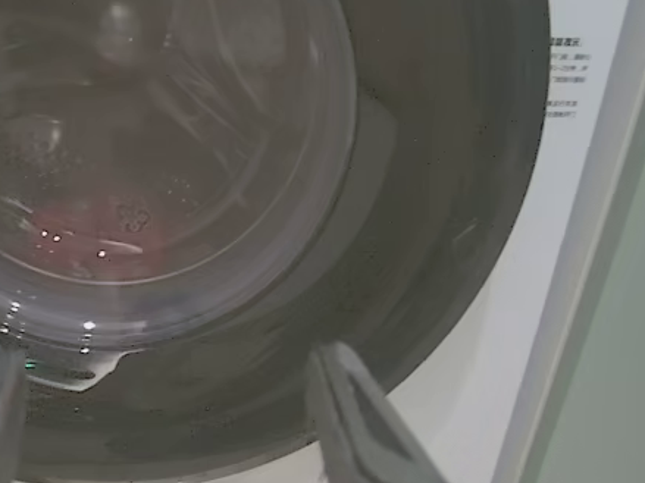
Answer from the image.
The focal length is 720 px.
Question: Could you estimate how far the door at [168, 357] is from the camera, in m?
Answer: 0.458 metres.

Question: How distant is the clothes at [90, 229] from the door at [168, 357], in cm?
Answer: 9.8 centimetres.

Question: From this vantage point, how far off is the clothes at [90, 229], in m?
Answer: 0.458 metres.

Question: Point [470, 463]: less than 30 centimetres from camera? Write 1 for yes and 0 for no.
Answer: 0

